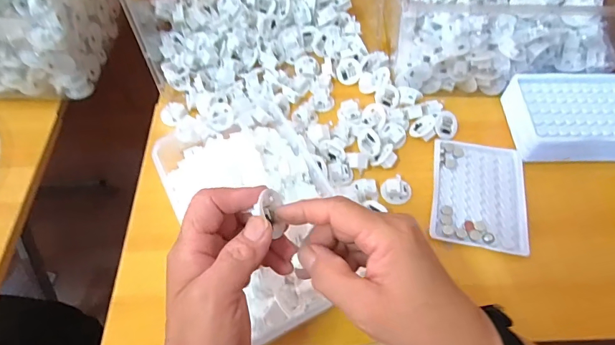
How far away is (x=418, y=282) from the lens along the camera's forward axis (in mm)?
224

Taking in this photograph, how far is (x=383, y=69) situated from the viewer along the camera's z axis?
51.1 centimetres

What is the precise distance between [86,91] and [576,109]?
1.943 feet

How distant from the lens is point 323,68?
0.525 meters

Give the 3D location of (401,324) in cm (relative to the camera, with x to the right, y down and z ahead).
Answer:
(5.2, 8.5, 22.1)

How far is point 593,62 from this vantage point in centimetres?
46.2

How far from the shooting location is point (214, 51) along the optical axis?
50.7 cm

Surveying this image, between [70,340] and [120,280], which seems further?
[70,340]

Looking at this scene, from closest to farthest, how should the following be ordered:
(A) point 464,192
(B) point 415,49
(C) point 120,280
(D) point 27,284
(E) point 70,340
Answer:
1. (C) point 120,280
2. (A) point 464,192
3. (B) point 415,49
4. (E) point 70,340
5. (D) point 27,284

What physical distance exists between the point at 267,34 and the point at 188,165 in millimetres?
216

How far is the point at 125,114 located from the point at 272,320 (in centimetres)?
79.6

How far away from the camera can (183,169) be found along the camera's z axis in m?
0.429

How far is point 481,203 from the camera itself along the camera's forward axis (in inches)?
16.82

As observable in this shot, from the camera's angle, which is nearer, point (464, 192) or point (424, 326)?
point (424, 326)

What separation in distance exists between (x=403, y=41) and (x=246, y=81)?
0.204m

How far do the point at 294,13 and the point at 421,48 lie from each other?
0.183 metres

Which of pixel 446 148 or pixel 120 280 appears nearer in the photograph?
pixel 120 280

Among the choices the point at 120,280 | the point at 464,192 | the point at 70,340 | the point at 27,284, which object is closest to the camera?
the point at 120,280

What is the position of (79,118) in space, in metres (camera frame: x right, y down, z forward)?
(-0.512, -0.122, 0.897)

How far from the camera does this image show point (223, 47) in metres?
0.513

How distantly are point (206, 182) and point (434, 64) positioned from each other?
296 millimetres

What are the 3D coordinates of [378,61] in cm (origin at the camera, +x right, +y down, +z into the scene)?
(9.4, -14.7, 52.9)

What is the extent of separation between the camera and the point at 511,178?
0.443m
